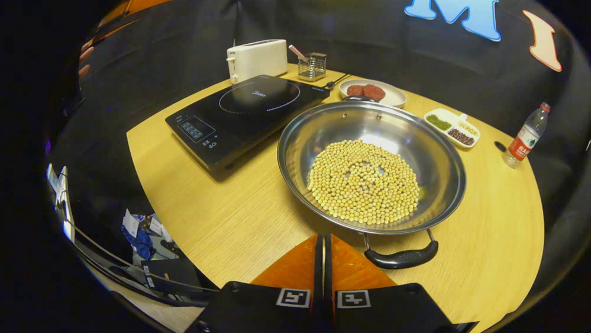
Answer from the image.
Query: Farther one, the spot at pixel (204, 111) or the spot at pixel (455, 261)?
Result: The spot at pixel (204, 111), it's more distant.
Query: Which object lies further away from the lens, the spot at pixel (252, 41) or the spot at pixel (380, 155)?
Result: Farther: the spot at pixel (252, 41)
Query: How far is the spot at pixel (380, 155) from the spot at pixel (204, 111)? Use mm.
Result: Best guess: 376 millimetres.
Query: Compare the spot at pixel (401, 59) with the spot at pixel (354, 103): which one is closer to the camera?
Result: The spot at pixel (354, 103) is nearer.
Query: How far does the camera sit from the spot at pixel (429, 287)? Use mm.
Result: About 145 millimetres.
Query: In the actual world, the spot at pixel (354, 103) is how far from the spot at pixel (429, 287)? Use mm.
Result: It's about 359 millimetres.
